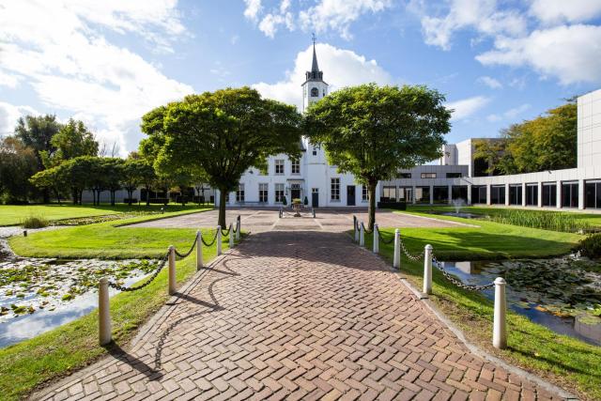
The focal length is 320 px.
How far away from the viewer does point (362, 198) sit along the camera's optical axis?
38.8 metres

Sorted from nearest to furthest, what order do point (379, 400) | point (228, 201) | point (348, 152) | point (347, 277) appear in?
point (379, 400), point (347, 277), point (348, 152), point (228, 201)

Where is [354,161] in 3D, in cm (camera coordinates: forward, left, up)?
(1494, -254, 181)

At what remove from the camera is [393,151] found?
13062mm

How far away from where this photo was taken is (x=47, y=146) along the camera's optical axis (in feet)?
171

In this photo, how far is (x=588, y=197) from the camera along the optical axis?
2967 cm

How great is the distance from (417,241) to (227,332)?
10094 mm

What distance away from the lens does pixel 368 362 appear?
3711 mm

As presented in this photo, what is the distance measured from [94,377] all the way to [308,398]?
235cm

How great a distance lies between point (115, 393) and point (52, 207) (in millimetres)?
42029

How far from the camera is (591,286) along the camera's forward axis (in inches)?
289

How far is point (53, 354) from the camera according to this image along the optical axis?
391cm

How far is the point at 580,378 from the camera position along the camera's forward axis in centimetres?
339

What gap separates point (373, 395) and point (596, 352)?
3.23 metres

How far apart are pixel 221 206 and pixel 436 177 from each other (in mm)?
46723

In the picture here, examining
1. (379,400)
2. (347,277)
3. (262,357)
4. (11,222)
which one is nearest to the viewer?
(379,400)

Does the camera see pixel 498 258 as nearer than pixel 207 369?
No

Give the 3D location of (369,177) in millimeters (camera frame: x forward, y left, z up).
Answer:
(15094, -3282, 1072)

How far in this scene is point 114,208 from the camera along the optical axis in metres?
34.7

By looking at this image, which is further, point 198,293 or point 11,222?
point 11,222

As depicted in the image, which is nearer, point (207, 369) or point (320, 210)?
point (207, 369)

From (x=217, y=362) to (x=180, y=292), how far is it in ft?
9.14

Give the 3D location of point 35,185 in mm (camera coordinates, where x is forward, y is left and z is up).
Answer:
(41656, 34815, 1972)
